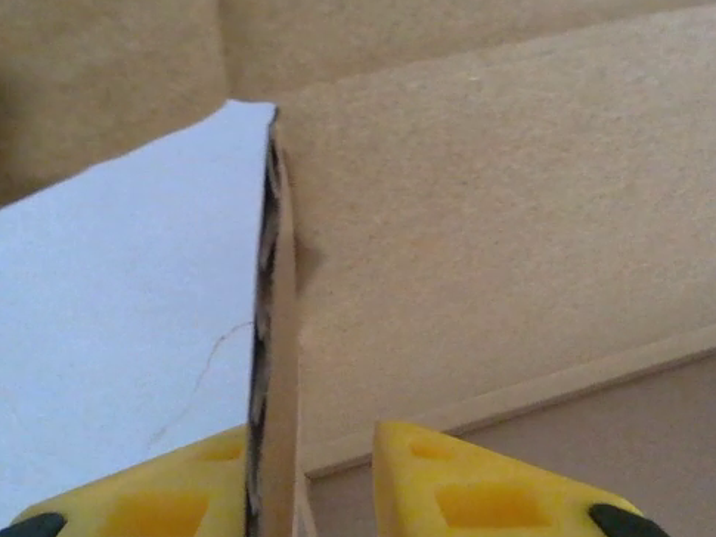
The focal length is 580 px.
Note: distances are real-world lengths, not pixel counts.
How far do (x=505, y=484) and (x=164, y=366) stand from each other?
0.21m

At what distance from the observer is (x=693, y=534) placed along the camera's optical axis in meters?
0.24

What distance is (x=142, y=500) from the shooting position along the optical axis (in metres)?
0.07

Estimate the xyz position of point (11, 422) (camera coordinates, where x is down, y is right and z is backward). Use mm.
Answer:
(65, -146, -236)

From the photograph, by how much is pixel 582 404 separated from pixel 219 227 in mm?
189

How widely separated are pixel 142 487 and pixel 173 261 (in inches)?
8.72

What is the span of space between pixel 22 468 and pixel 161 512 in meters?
0.20

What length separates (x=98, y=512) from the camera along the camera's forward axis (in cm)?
6.4

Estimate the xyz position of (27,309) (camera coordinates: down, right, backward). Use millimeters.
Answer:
(19, -154, -261)

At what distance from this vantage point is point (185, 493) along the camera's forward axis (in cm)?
7.1

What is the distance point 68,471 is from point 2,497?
0.03 m

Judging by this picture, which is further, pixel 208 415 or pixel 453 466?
pixel 208 415

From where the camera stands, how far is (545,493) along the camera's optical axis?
0.07m

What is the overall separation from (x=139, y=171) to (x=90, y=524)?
271mm

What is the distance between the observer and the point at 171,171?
1.007 feet

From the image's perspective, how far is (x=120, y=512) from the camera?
6.6 centimetres

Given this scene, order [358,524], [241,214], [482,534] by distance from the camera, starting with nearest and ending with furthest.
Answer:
1. [482,534]
2. [358,524]
3. [241,214]

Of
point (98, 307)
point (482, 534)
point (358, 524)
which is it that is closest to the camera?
point (482, 534)

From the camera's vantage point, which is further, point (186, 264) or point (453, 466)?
point (186, 264)

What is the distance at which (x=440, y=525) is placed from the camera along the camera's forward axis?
0.208 ft

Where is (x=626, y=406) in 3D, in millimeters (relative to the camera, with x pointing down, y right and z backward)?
(60, 118, -267)

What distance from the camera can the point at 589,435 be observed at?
0.26m

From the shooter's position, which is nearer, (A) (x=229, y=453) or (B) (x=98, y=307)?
(A) (x=229, y=453)
